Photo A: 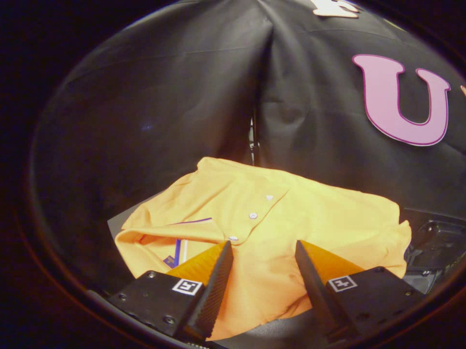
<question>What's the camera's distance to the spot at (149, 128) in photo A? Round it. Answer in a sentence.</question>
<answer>The camera depth at the spot at (149, 128) in photo A is 32 cm.</answer>
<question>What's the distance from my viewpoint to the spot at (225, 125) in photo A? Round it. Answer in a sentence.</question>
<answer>Relative to the camera, the spot at (225, 125) in photo A sits at a depth of 42 cm.</answer>
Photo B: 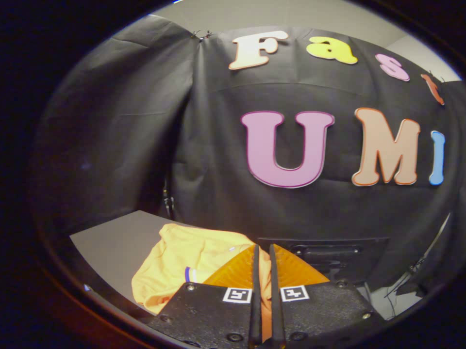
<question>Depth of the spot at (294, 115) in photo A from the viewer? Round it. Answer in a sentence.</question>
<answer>Along the camera's viewing axis, the spot at (294, 115) in photo A is 43 cm out.</answer>
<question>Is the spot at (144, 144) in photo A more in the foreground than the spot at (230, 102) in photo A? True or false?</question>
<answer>true</answer>
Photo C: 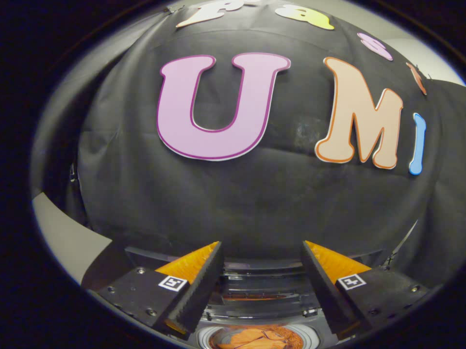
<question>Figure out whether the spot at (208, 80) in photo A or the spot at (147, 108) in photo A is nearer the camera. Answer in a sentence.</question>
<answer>In the depth comparison of the spot at (147, 108) in photo A and the spot at (208, 80) in photo A, the closer one is the spot at (147, 108) in photo A.</answer>
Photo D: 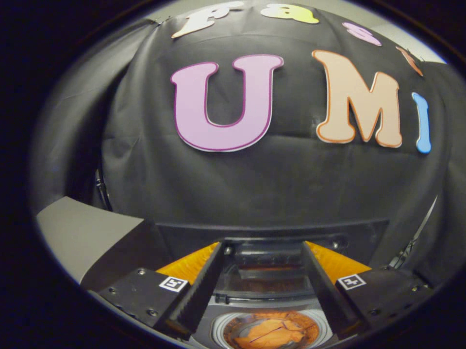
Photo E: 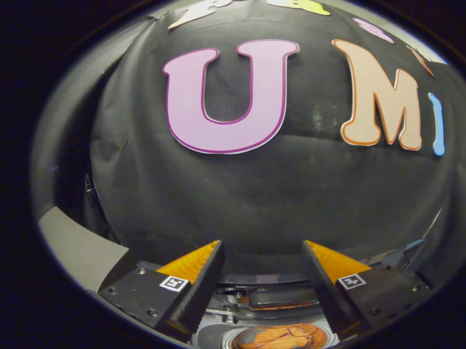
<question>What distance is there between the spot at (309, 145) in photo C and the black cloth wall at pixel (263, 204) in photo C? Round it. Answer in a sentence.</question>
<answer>The spot at (309, 145) in photo C and the black cloth wall at pixel (263, 204) in photo C sit about 18 cm from each other.</answer>
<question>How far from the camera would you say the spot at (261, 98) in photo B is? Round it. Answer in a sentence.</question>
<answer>The z-distance from the camera to the spot at (261, 98) in photo B is 49 cm.</answer>
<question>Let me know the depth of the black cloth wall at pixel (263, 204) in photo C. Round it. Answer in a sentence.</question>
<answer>Relative to the camera, the black cloth wall at pixel (263, 204) in photo C sits at a depth of 36 cm.</answer>
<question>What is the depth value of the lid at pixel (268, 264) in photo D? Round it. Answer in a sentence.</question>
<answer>Measured from the camera, the lid at pixel (268, 264) in photo D is 16 cm away.</answer>
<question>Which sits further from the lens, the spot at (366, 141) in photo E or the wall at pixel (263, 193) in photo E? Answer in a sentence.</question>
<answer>Ranking the wall at pixel (263, 193) in photo E and the spot at (366, 141) in photo E by depth, the farther comes out as the wall at pixel (263, 193) in photo E.</answer>
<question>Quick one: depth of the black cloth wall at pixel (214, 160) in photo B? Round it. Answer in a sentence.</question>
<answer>The distance from the camera to the black cloth wall at pixel (214, 160) in photo B is 62 cm.</answer>
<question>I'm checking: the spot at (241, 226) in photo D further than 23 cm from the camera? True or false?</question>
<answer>false</answer>
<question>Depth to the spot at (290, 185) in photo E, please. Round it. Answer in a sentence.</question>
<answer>Looking through the camera, the spot at (290, 185) in photo E is about 31 cm away.</answer>
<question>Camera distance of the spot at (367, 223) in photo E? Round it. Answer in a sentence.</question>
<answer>The camera's distance to the spot at (367, 223) in photo E comes out to 29 cm.</answer>
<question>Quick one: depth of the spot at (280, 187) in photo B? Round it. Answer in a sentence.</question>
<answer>The image puts the spot at (280, 187) in photo B at a depth of 53 cm.</answer>
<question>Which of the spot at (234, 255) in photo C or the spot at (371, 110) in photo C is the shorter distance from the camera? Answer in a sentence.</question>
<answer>Between the spot at (234, 255) in photo C and the spot at (371, 110) in photo C, the lens is nearest to the spot at (371, 110) in photo C.</answer>
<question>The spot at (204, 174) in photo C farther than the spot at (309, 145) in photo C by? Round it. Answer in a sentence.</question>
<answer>The range offset of the spot at (204, 174) in photo C beyond the spot at (309, 145) in photo C is 6 cm.</answer>
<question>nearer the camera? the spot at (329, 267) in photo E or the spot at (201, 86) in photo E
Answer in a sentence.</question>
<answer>Of the spot at (329, 267) in photo E and the spot at (201, 86) in photo E, the shallower in depth is the spot at (329, 267) in photo E.</answer>
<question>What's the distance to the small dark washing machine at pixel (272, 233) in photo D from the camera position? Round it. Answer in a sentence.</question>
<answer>Looking through the camera, the small dark washing machine at pixel (272, 233) in photo D is about 17 cm away.</answer>
